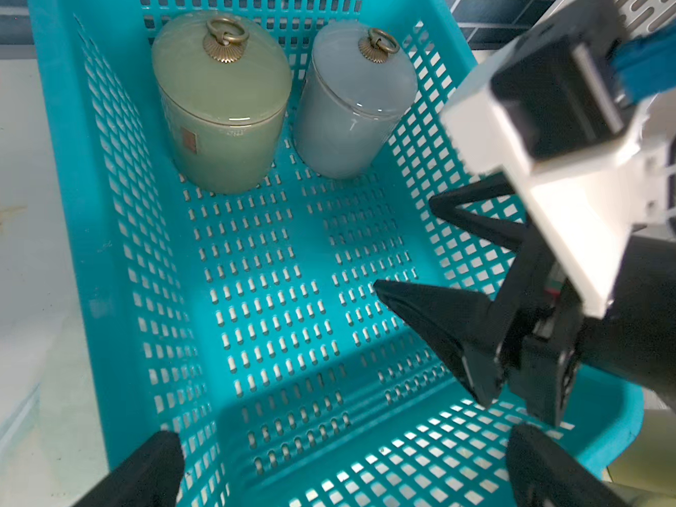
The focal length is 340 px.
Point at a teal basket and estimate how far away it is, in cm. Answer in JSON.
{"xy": [251, 349], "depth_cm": 24.2}
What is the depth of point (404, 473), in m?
0.20
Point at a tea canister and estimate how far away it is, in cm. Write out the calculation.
Position in the image: (220, 61)
Endpoints: (165, 115), (290, 84)
Apparent size = sqrt((290 - 165)**2 + (115 - 84)**2) = 129 px
Physical size ~ 7.6 cm
Depth = focal length * physical size / apparent size = 340 * 7.6 / 129 = 20.0 cm
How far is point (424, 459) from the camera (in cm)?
20.9
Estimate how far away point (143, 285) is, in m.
0.16
